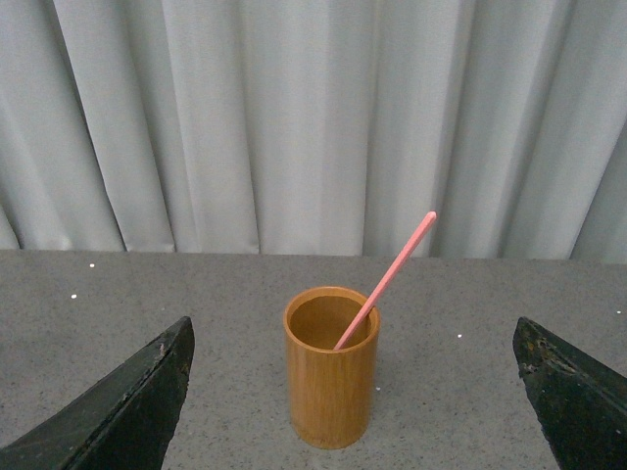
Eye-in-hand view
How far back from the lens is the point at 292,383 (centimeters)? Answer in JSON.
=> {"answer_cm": 34.2}
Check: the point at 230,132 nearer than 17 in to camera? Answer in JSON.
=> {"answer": false}
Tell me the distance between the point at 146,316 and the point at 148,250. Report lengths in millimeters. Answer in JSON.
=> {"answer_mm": 166}
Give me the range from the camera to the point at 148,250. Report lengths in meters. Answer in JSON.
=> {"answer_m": 0.646}
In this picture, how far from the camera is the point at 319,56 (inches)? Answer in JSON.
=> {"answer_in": 19.3}
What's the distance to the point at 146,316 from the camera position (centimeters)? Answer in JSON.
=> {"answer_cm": 51.4}
